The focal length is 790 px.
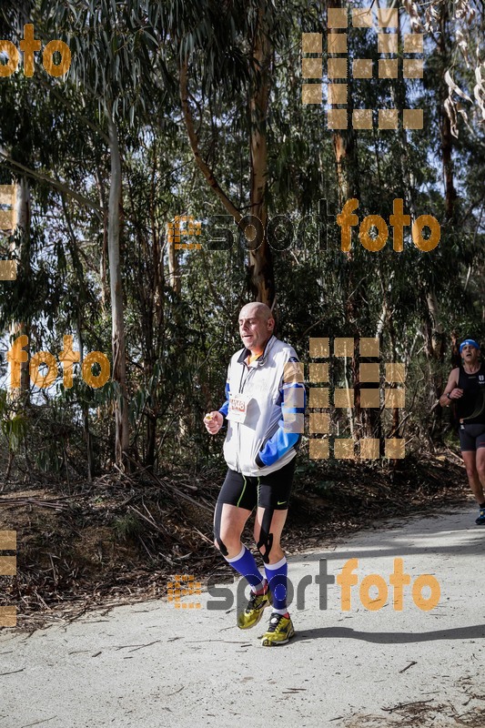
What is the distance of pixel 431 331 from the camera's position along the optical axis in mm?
15586

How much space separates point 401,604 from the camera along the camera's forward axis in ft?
17.2

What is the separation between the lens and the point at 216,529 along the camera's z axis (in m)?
4.72

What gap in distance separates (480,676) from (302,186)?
7.69m

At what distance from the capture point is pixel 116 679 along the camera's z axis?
13.5 feet

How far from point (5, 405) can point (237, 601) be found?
3.88 metres

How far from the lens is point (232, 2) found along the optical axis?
26.5 ft

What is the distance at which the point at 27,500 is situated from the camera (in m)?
7.17

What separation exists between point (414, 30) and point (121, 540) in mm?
6536

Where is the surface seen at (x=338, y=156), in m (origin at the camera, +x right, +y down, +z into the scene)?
(1.57, -3.41, 12.95)

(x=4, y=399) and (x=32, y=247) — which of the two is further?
(x=32, y=247)

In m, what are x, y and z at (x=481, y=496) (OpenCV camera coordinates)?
(2.47, 1.36, 8.14)

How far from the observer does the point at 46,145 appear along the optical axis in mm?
9586

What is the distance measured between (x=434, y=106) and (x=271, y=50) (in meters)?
8.18

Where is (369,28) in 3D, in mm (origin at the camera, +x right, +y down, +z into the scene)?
(2283, -6010, 14156)

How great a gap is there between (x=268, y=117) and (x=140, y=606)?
6.66 metres

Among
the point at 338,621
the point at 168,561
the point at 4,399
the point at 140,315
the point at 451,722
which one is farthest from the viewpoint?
the point at 140,315

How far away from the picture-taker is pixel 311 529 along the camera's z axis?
27.5 ft

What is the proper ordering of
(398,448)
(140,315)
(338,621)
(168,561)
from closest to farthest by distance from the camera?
(338,621)
(168,561)
(140,315)
(398,448)

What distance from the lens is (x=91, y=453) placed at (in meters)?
8.68

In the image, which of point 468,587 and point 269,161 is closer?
point 468,587

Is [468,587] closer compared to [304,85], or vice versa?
[468,587]

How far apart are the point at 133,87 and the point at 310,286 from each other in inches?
172
